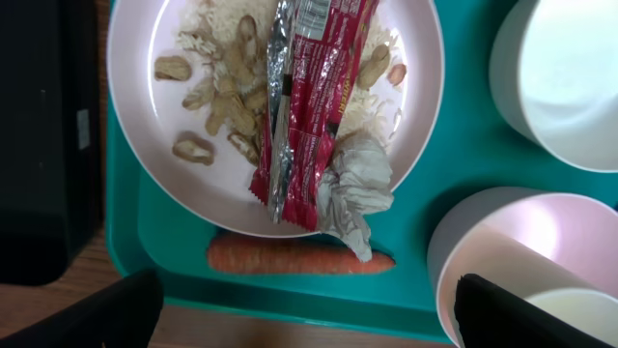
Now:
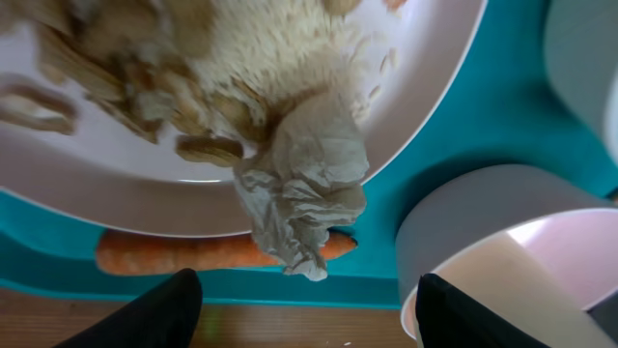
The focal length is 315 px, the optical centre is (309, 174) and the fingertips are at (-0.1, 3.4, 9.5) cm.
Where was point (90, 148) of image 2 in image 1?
[217, 175]
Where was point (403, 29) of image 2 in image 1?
[403, 97]
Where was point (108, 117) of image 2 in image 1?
[236, 151]
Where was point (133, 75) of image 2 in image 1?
[259, 122]
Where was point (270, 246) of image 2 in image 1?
[331, 225]
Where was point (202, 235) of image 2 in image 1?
[280, 235]
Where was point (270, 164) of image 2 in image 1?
[330, 170]
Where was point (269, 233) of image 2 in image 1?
[330, 216]
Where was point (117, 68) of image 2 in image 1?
[255, 117]
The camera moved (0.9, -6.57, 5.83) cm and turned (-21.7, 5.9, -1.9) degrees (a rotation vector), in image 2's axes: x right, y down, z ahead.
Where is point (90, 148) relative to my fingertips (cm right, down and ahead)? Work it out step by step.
Same point in image 1: (217, 175)
Lens distortion: small
With the camera's turn undone = (217, 175) rotated by (21.7, -5.9, 1.9) degrees = (173, 43)
Shift in y = 43 - 148 = -105 px
Pixels from centre = 43 - 174 = -131 px
Depth = (focal length * move down - pixels from centre * move ahead) / shift = (315 * (-6.57) - (-131) * 5.83) / (-105) = (-2069.55 - (-763.73)) / (-105) = -1305.82 / (-105) = 12.4 cm
Right of the camera = (x - centre x) * depth / focal length = (90 - 309) * 12.4 / 315 = -8.6 cm
Down from the camera = (y - centre y) * depth / focal length = (148 - 174) * 12.4 / 315 = -1.0 cm
From the fingertips = (right, down, depth) - fingertips = (-8.6, -1.0, 12.4) - (-0.1, 3.4, 9.5) = (-8.5, -4.4, 2.9) cm
Between the fingers? no
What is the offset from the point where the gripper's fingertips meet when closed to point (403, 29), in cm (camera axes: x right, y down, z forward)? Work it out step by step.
Same point in image 1: (403, 97)
Lens distortion: small
With the camera's turn undone = (403, 97) rotated by (21.7, -5.9, 1.9) degrees = (387, -42)
Shift in y = -42 - 29 = -71 px
Pixels from centre = -42 - 174 = -216 px
Depth = (focal length * move down - pixels from centre * move ahead) / shift = (315 * (-6.57) - (-216) * 5.83) / (-71) = (-2069.55 - (-1259.28)) / (-71) = -810.27 / (-71) = 11.4 cm
Right of the camera = (x - centre x) * depth / focal length = (403 - 309) * 11.4 / 315 = 3.4 cm
Down from the camera = (y - centre y) * depth / focal length = (29 - 174) * 11.4 / 315 = -5.2 cm
From the fingertips = (right, down, depth) - fingertips = (3.4, -5.2, 11.4) - (-0.1, 3.4, 9.5) = (3.5, -8.6, 1.9) cm
Between the fingers? no
